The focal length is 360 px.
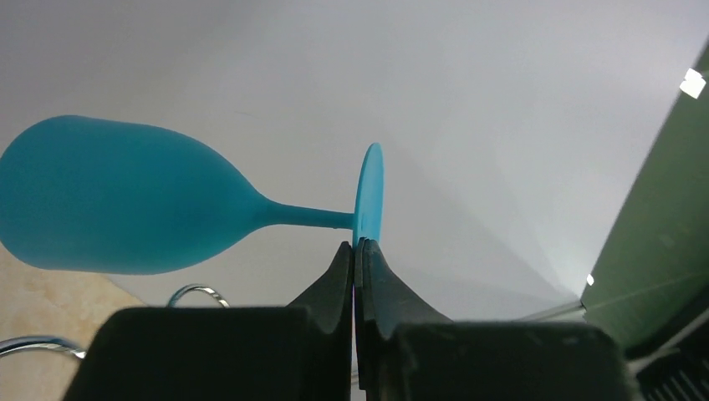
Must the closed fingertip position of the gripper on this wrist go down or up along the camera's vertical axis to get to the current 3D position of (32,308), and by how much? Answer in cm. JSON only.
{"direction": "down", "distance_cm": 11.3}

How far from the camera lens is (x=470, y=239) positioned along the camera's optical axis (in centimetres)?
72.0

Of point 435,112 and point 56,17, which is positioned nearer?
point 56,17

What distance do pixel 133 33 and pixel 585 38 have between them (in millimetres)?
511

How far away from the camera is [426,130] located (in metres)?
0.500

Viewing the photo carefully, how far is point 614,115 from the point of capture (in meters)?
0.557

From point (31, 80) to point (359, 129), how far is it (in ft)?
1.129

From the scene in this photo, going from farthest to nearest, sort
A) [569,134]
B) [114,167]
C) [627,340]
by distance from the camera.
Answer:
[627,340]
[569,134]
[114,167]

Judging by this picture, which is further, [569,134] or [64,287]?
[569,134]

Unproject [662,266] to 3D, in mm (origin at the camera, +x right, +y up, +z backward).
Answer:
(1372, -298, -1620)

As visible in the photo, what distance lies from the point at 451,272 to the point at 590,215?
318mm

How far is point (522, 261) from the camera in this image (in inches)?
32.91

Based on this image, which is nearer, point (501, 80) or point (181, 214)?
point (181, 214)

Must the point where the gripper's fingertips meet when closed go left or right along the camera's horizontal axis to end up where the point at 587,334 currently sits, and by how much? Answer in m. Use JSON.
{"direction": "right", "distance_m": 0.021}

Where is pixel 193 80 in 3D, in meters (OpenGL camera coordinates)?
(-0.178, 0.128, -0.382)

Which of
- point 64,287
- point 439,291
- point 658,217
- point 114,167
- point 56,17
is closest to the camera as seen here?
point 114,167

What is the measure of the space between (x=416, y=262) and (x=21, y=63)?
0.646 metres

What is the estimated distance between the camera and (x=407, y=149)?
51.7 centimetres

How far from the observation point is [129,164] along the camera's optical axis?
0.140 m

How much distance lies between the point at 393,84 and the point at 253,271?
0.412 m

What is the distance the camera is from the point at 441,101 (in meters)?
0.470

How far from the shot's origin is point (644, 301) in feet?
5.836

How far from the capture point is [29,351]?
0.421 meters

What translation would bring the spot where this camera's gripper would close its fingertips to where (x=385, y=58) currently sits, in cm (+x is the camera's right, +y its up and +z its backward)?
(2.8, 18.2, -26.2)

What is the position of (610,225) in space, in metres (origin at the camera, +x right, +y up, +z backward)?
(0.571, -0.056, -0.816)

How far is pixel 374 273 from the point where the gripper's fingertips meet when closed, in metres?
0.045

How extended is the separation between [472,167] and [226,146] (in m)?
0.366
